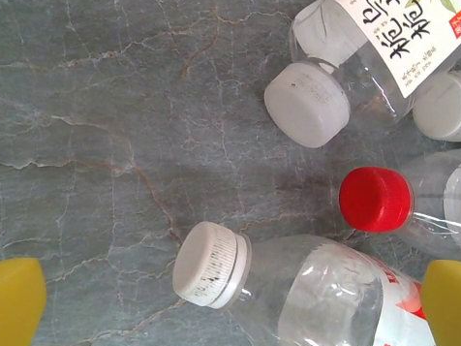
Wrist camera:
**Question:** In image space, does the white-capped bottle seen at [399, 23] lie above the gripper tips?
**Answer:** Yes.

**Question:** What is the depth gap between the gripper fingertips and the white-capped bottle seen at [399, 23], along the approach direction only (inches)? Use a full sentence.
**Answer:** For the fingertips to be even with the white-capped bottle seen at [399, 23], the arm must advance 4.6 in.

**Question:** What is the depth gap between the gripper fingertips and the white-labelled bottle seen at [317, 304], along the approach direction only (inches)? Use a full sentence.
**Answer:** For the fingertips to be even with the white-labelled bottle seen at [317, 304], the arm must advance 1.5 in.

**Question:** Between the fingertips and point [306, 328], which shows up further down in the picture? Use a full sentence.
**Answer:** In the picture, point [306, 328] appears further down.

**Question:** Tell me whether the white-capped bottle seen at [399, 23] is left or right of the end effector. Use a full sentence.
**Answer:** To line up with the white-capped bottle seen at [399, 23], the gripper must shift right.

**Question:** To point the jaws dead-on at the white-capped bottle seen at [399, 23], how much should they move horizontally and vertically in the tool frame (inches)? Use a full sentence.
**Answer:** Aligning the claw with the white-capped bottle seen at [399, 23] in the tool frame takes 3.1 in to the right and 1.6 in up.

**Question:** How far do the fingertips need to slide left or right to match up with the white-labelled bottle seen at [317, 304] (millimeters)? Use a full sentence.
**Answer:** Lining my fingers up with the white-labelled bottle seen at [317, 304] takes a sideways move of 34 mm to the right.

